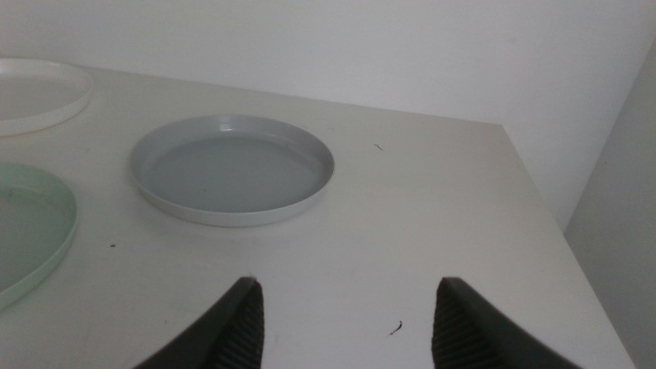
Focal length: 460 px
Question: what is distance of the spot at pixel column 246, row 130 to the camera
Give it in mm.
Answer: It's about 511mm away.

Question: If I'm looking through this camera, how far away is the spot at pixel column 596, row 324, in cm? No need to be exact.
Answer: Around 33cm.

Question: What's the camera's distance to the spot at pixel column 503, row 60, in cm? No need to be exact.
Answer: It's roughly 58cm from the lens.

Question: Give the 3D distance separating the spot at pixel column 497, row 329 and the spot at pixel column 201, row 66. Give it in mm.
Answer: Around 597mm.

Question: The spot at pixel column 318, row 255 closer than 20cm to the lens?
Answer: no

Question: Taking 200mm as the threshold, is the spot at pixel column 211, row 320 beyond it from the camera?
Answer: no

